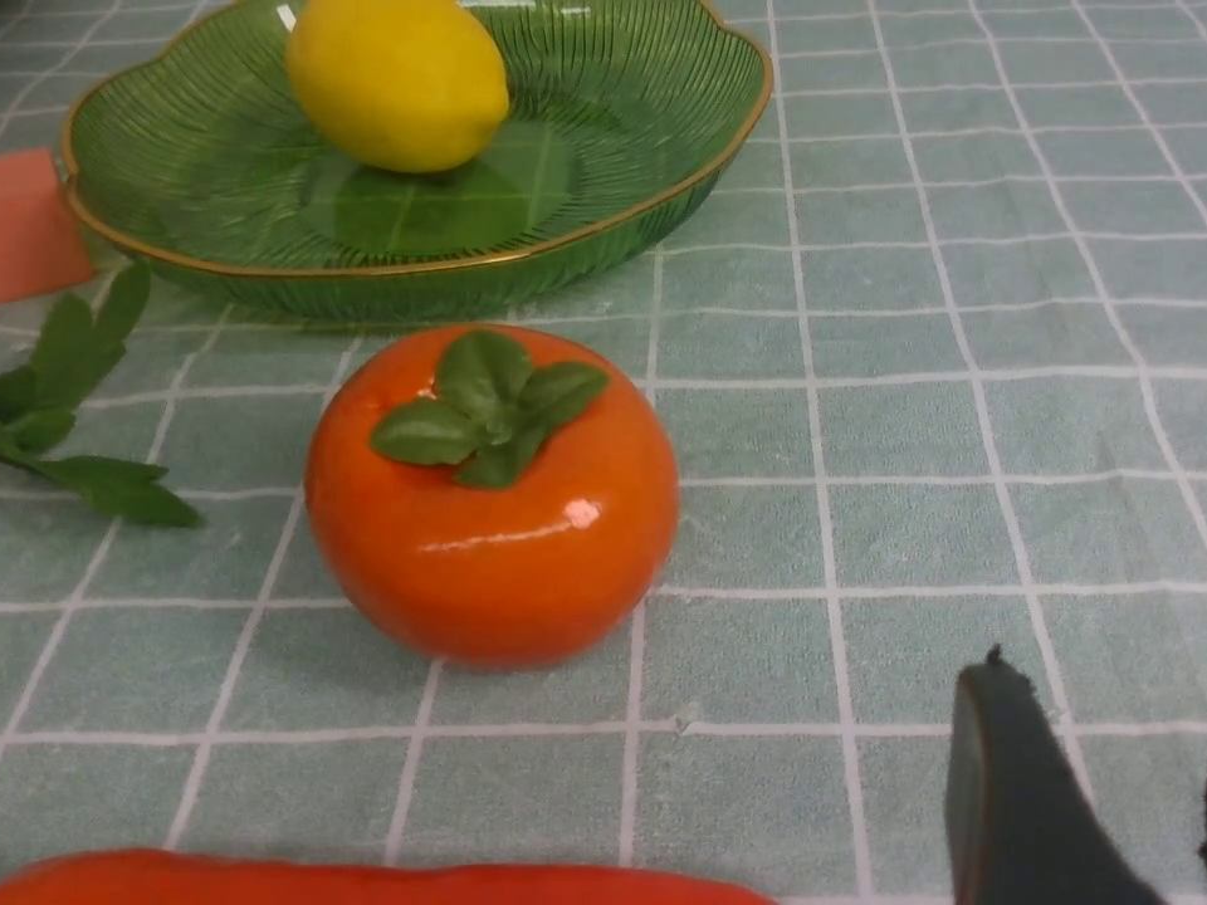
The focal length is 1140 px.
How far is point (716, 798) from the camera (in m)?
0.248
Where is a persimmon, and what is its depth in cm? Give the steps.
Position in the image: (493, 475)
Endpoints: (306, 496), (678, 496)
Span in the image = 678 − 306 = 372 px
Physical span ≈ 8.3 cm
Depth = focal length × physical span ÷ span in the image = 1140 × 8.3 ÷ 372 = 25.4 cm
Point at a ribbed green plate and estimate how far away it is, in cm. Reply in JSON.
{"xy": [308, 236], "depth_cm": 42.1}
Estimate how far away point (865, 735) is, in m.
0.257
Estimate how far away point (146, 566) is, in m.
0.308
